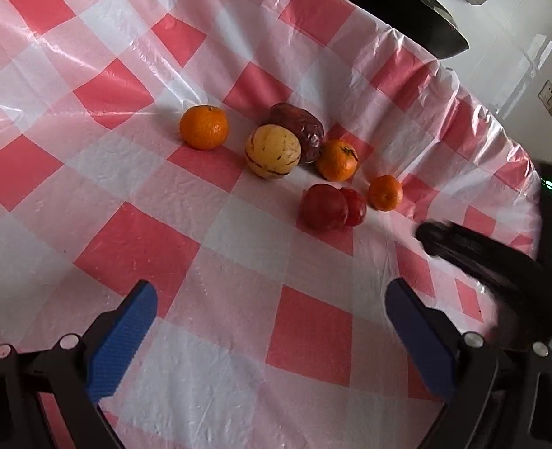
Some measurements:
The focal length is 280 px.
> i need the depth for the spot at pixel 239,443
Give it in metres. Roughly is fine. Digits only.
0.10
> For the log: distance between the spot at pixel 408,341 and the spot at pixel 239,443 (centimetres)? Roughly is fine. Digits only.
9
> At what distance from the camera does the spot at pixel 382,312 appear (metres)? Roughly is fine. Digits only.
0.20
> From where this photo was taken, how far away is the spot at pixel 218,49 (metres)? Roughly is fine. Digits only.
0.24
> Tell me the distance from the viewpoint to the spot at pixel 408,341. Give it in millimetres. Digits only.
87
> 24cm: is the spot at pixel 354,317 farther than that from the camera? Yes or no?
no
